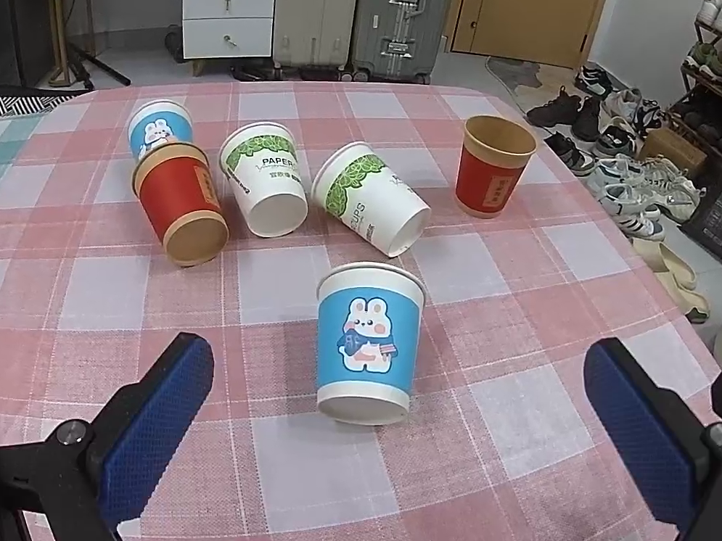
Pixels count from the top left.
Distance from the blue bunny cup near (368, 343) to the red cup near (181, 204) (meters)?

Best guess: 0.178 meters.

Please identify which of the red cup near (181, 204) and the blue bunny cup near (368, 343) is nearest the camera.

Looks like the blue bunny cup.

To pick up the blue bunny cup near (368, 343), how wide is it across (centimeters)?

5.9 centimeters wide.

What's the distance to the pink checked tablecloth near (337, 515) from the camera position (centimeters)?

Its depth is about 20.9 centimeters.

